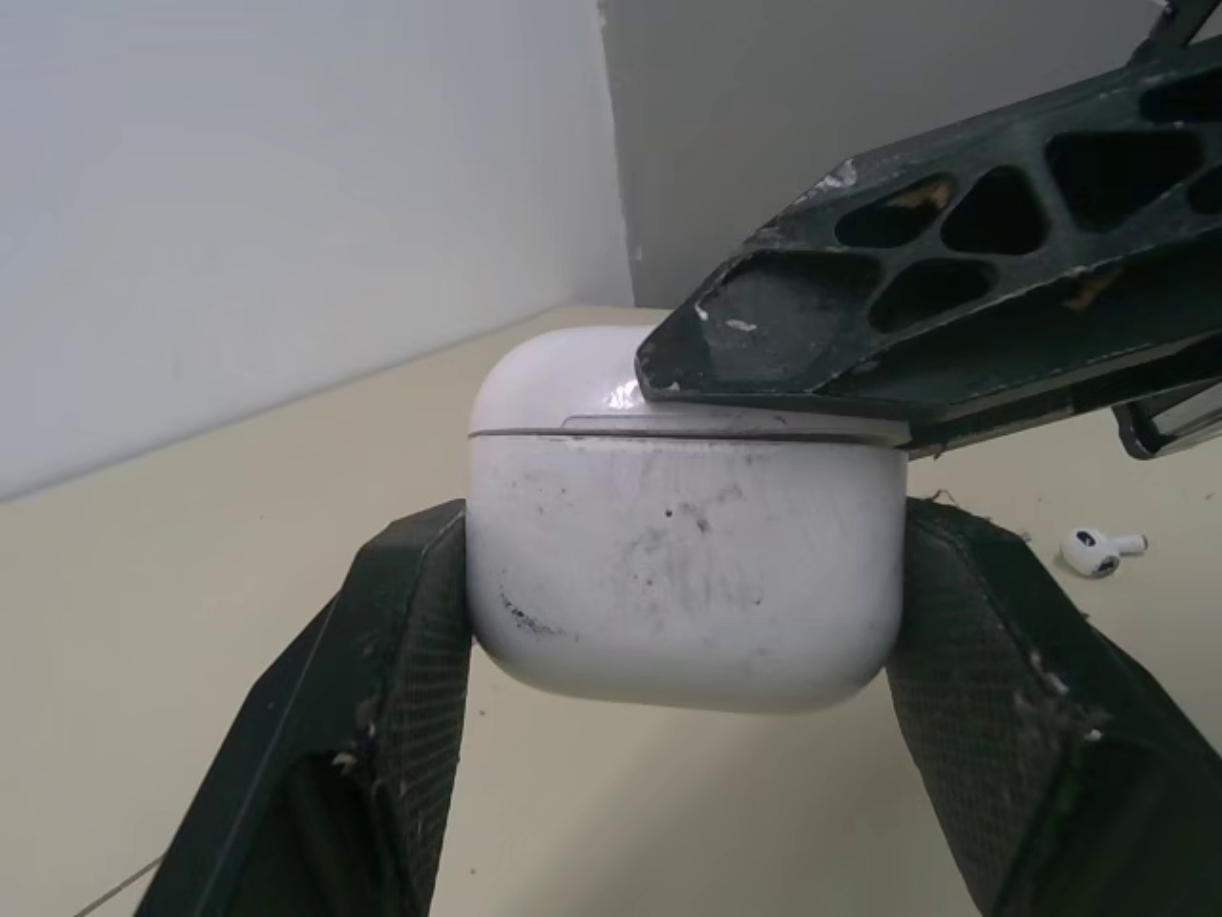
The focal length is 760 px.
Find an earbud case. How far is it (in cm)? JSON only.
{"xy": [669, 533], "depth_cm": 7.8}
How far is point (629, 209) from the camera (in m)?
0.854
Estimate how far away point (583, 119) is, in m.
0.798
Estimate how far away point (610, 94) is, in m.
0.812
